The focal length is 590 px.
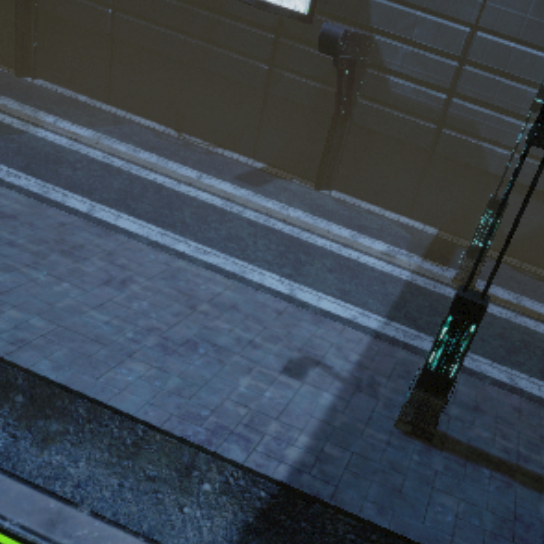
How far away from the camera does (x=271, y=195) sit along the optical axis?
18984 mm

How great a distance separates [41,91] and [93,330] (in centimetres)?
1595

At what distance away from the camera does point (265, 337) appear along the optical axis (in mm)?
10854

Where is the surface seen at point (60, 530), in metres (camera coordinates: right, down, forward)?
(-2.36, 2.93, 6.59)

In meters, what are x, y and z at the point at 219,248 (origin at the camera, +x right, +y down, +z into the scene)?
(-1.13, -0.42, 14.12)

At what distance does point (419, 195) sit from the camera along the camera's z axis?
67.0 ft

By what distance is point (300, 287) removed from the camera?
13231 millimetres

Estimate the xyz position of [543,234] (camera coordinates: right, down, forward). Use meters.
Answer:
(9.04, -1.18, 19.14)

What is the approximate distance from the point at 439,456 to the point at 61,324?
6300 mm

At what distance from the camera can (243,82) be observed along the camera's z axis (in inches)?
851

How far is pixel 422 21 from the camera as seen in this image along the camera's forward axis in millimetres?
18827

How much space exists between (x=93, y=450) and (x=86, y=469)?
260 mm

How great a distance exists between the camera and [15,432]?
27.4 feet

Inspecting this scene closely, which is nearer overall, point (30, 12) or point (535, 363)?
point (535, 363)

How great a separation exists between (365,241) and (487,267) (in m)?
4.08

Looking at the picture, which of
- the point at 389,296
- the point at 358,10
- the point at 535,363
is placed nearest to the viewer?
the point at 535,363

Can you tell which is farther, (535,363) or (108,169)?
(108,169)

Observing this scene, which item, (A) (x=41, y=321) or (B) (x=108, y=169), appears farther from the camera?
(B) (x=108, y=169)

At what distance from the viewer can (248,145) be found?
882 inches

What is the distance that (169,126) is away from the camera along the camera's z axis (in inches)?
925

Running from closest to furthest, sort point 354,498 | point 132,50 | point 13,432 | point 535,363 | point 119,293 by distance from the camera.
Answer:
point 354,498, point 13,432, point 119,293, point 535,363, point 132,50

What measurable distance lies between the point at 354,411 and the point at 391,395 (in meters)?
1.04

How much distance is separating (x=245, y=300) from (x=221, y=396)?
3378 millimetres
